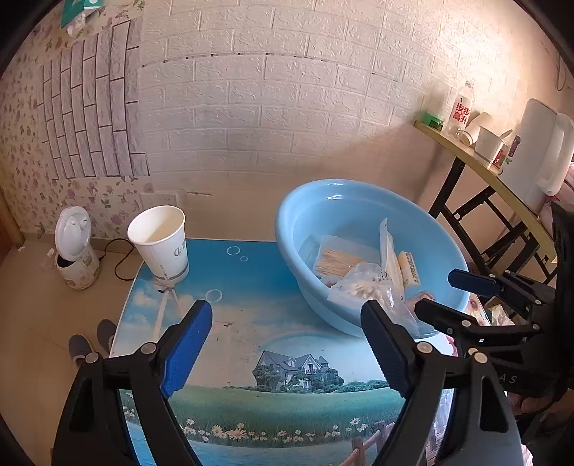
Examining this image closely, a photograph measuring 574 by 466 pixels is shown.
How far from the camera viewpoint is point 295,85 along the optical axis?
498 millimetres

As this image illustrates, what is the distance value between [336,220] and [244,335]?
0.217 m

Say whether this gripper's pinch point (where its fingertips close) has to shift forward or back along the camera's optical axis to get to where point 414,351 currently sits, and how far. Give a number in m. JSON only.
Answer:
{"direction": "back", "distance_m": 0.065}

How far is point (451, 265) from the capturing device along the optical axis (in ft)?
0.772

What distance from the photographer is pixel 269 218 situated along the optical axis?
2.712ft

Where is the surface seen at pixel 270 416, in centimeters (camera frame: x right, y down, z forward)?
(-1.5, 16.8, 16.4)

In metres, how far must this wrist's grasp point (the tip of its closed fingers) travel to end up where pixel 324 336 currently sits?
0.138

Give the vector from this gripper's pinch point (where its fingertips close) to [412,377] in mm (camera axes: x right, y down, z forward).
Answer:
(43, 11, -75)

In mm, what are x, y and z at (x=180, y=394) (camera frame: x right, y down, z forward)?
(-107, 153, 165)

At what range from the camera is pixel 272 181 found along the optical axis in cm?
72.0

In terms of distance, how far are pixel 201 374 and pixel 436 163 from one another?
0.913 m

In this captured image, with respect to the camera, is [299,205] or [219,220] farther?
[219,220]

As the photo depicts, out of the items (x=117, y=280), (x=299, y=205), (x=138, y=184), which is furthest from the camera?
(x=117, y=280)

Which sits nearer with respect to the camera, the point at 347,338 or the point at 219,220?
the point at 347,338

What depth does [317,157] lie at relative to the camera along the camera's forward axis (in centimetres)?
65.9

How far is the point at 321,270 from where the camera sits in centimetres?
30.0

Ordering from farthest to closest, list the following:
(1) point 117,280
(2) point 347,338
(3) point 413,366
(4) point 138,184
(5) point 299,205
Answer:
(1) point 117,280, (4) point 138,184, (5) point 299,205, (2) point 347,338, (3) point 413,366

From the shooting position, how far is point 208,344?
8.39 inches

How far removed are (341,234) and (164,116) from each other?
2.048ft

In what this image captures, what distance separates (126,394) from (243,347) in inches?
5.98

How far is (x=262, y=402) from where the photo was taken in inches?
6.88

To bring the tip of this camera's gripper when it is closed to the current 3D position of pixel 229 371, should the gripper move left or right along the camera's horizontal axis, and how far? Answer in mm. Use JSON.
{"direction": "left", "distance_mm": 59}

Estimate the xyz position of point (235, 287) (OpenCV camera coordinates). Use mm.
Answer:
(-66, 57, 274)

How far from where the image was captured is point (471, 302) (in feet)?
0.959

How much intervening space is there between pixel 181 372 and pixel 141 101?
0.756 metres

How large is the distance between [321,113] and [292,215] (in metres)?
0.467

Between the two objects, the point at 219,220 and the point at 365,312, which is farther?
the point at 219,220
